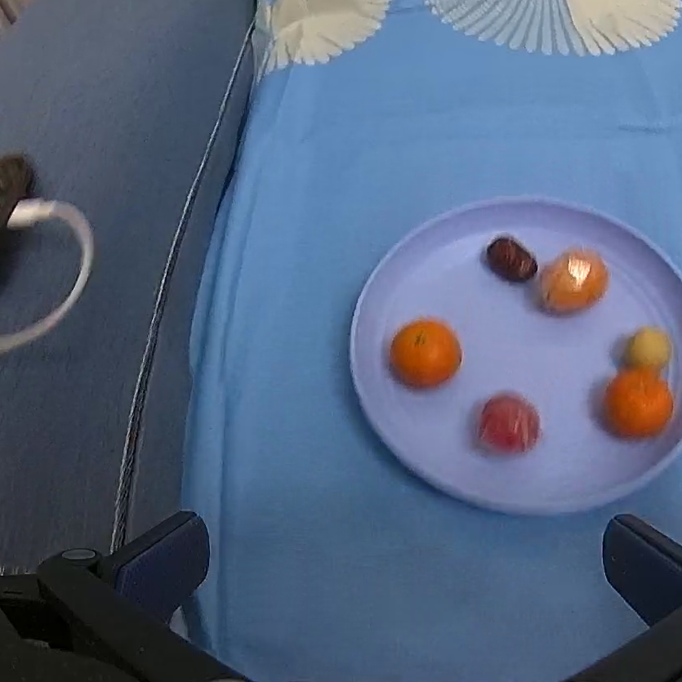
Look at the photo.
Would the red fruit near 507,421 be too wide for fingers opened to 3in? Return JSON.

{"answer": false}

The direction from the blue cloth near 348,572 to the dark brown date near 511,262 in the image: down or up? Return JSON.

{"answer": "up"}

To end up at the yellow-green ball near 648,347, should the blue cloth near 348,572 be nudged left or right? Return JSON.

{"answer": "right"}

